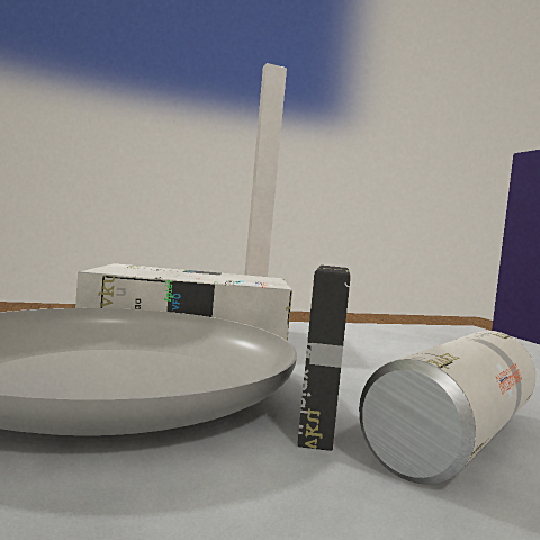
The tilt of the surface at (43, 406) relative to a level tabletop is 82 deg.
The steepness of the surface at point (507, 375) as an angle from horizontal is 58 deg.
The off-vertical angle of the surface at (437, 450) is 0 deg.
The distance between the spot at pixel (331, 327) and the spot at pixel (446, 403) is 6cm.
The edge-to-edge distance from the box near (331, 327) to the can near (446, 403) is 1cm.
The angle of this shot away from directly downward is 86 deg.
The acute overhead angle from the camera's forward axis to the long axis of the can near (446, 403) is 39 deg.
